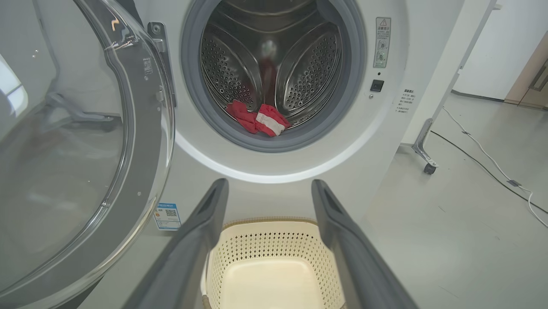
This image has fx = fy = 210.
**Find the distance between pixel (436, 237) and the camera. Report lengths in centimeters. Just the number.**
68.2

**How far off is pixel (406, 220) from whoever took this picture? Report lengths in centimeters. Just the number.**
73.2

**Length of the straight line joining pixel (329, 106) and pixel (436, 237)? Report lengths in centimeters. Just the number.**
63.6

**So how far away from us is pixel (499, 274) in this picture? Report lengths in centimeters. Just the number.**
58.3

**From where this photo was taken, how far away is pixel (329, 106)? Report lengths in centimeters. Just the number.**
41.8

